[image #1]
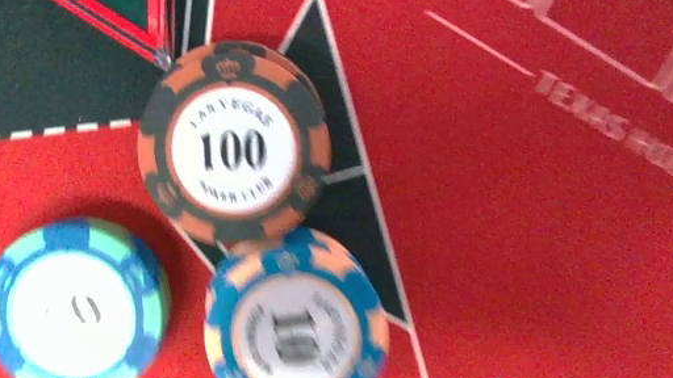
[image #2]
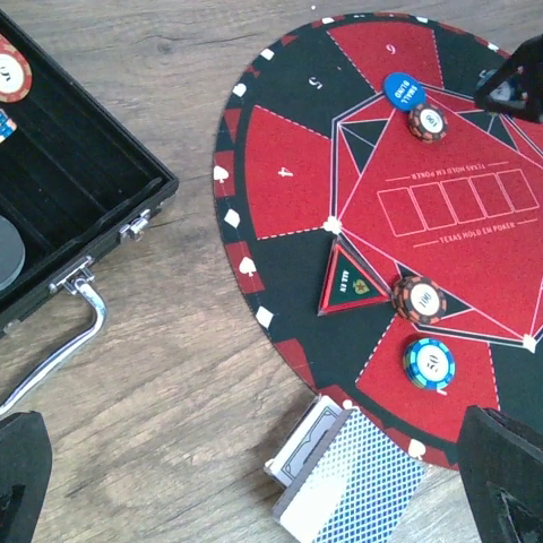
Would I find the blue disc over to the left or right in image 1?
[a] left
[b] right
a
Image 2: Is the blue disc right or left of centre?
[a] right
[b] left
a
